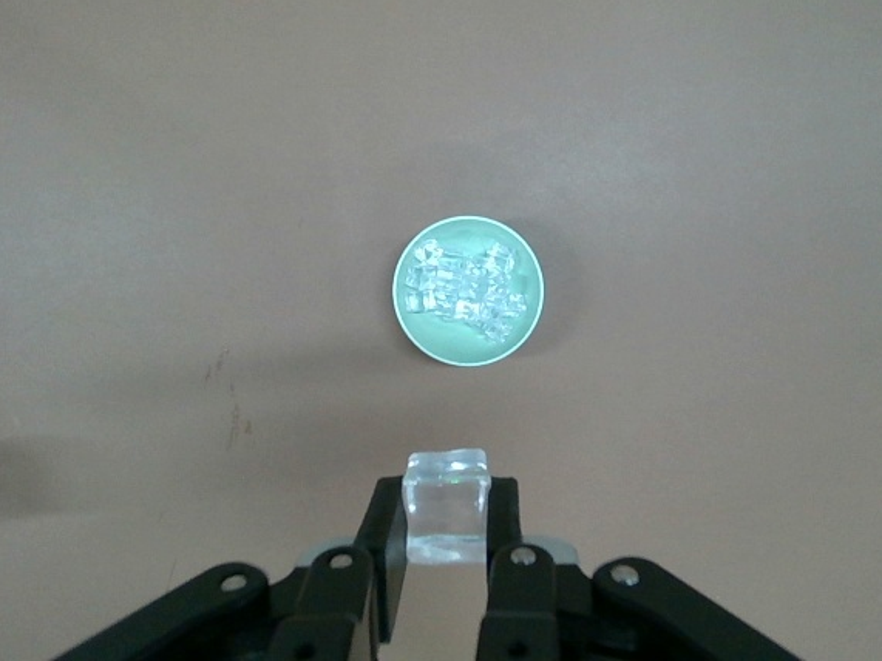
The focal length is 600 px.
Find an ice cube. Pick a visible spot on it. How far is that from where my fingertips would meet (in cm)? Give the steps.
Where the fingertips would meet: pixel (446, 510), depth ≈ 16.4 cm
Ice cube: pixel (447, 507), depth ≈ 15.0 cm
Ahead = object depth - fingertip depth = 15.0 - 16.4 = -1.4 cm
Right of the fingertips ≈ 0.1 cm
Down from the fingertips ≈ -0.6 cm
Total distance = √(ahead² + right² + down²) = √((-1.4)² + 0.1² + (-0.6)²) = 1.5 cm
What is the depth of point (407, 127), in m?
0.572
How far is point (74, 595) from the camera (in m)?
0.613
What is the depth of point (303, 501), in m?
0.604
